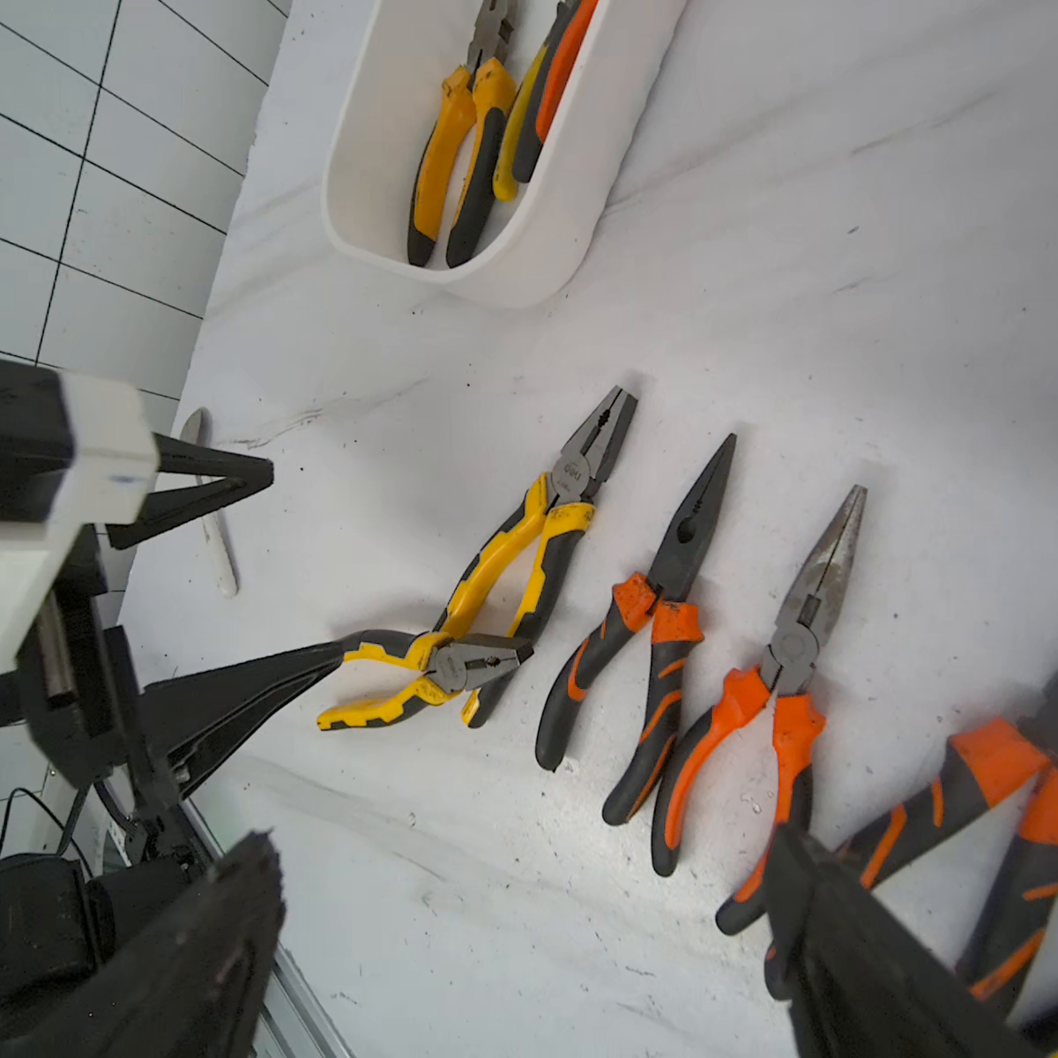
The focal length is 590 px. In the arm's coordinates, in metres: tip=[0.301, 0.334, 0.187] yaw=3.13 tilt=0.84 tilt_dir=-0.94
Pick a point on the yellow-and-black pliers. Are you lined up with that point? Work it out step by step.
Yellow-and-black pliers: pixel (553, 516)
Going straight down, the gripper lands at: (767, 736)
Error right in the picture ≈ -0.089 m
Error up in the picture ≈ 0.090 m
Picture right, in the arm's axes = (cos(yaw), sin(yaw)) = (cos(3.13), sin(3.13)) = (-1.000, 0.012)
Picture up, in the arm's axes = (-sin(yaw), cos(yaw)) = (-0.012, -1.000)
Move = error right × picture right + error up × picture up = -0.089 × (-1.000, 0.012) + 0.090 × (-0.012, -1.000) = (0.088, -0.091) m
Target = tip + move = (0.301, 0.334) + (0.088, -0.091) = (0.389, 0.243) m
Distance to move = √(0.088² + (-0.091)²) = 0.127 m
Lined up (within 0.02 m)? 0.127 ≥ 0.02, so no
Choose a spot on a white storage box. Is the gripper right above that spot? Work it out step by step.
White storage box: pixel (535, 240)
Going straight down, the gripper lands at: (767, 736)
Error right in the picture ≈ -0.076 m
Error up in the picture ≈ 0.201 m
Picture right, in the arm's axes = (cos(yaw), sin(yaw)) = (cos(3.13), sin(3.13)) = (-1.000, 0.012)
Picture up, in the arm's axes = (-sin(yaw), cos(yaw)) = (-0.012, -1.000)
Move = error right × picture right + error up × picture up = -0.076 × (-1.000, 0.012) + 0.201 × (-0.012, -1.000) = (0.074, -0.202) m
Target = tip + move = (0.301, 0.334) + (0.074, -0.202) = (0.375, 0.132) m
Distance to move = √(0.074² + (-0.202)²) = 0.215 m
Lined up (within 0.02 m)? 0.215 ≥ 0.02, so no
